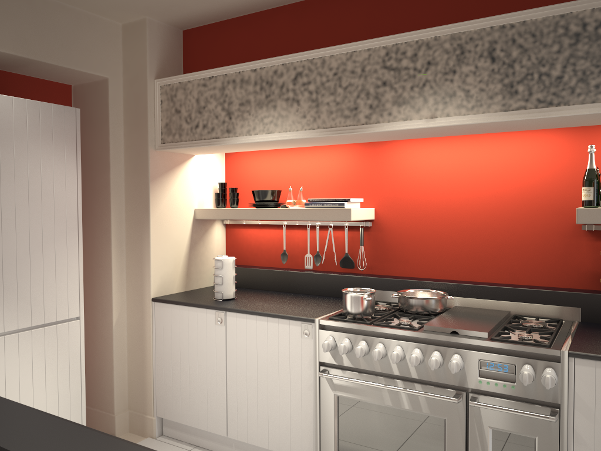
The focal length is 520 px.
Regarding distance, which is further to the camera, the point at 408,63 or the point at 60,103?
the point at 60,103

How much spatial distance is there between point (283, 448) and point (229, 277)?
45.6 inches

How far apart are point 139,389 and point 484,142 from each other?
2965 millimetres

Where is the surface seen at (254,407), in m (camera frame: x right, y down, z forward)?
(-0.29, 1.17, 3.28)

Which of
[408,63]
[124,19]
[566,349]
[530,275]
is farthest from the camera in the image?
[124,19]

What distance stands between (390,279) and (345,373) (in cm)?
82

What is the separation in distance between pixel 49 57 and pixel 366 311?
101 inches

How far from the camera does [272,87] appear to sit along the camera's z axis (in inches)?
126

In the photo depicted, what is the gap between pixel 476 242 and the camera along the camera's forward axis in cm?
333

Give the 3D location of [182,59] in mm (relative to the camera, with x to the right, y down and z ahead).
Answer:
(-901, -1240, 3964)

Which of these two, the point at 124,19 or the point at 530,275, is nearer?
the point at 530,275

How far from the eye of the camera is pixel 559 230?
308cm

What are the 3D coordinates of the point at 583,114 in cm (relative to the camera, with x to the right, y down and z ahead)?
(126, -48, 232)

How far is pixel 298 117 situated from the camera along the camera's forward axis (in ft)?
10.2

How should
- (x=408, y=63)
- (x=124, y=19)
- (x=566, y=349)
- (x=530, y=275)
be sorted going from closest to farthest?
(x=566, y=349) → (x=408, y=63) → (x=530, y=275) → (x=124, y=19)

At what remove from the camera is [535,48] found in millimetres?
2423

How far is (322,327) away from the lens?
3023 millimetres

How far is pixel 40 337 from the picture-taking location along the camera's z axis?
2989mm

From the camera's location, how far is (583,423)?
2.31 m

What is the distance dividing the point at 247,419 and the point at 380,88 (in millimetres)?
2181

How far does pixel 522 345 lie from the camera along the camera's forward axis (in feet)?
7.99

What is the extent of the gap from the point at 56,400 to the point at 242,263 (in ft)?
5.70
